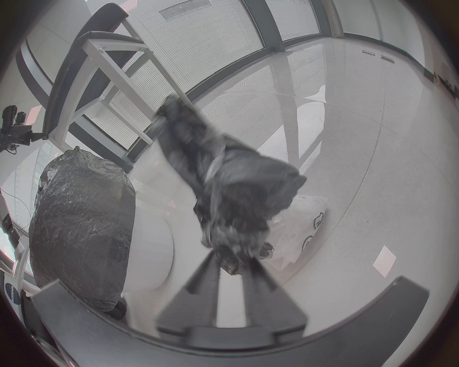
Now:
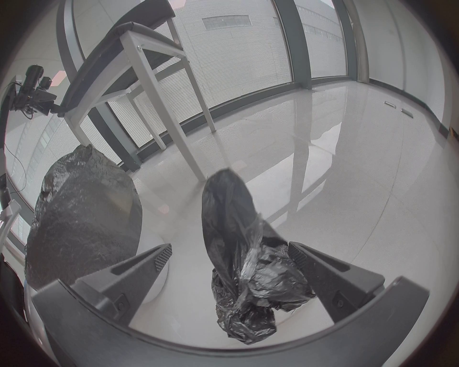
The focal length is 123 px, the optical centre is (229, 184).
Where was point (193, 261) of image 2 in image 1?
[195, 230]
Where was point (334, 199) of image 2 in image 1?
[323, 134]
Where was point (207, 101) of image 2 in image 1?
[181, 85]
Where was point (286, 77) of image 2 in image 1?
[257, 45]
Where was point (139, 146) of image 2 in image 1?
[127, 148]
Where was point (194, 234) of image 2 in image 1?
[191, 204]
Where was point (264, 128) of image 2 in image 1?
[242, 94]
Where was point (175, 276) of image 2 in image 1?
[181, 250]
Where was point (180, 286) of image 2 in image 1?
[187, 259]
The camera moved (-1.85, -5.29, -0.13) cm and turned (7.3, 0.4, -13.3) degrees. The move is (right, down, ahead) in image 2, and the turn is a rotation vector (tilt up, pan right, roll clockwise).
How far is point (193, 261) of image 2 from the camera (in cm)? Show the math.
Match in image 1: (195, 230)
Lens distortion: too large to triangulate
Depth by eye ~ 21.0 cm
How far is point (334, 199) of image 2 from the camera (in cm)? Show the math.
Match in image 1: (323, 134)
Lens distortion: too large to triangulate
Depth by eye ~ 18.9 cm
